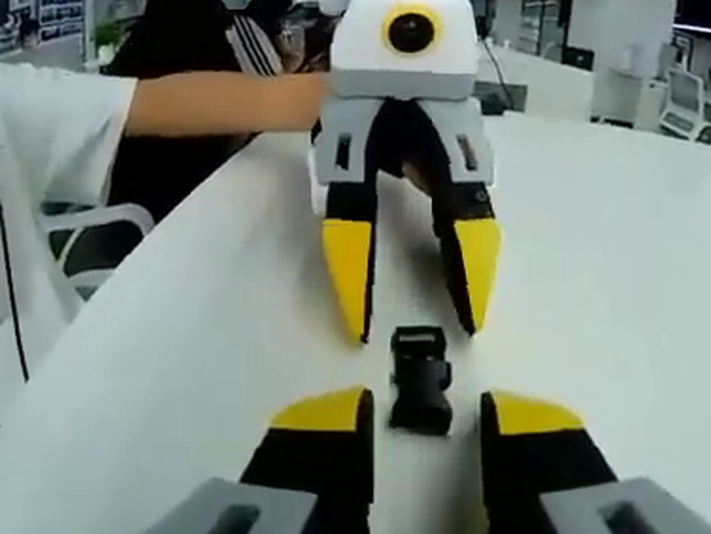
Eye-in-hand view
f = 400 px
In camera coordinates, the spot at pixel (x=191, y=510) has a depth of 0.060m.
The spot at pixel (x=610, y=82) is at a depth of 3.388m.
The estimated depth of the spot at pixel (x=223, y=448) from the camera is 0.118m.
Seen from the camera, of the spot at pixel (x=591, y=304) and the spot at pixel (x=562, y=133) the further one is the spot at pixel (x=562, y=133).
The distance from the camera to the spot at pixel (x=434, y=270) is 0.201m.
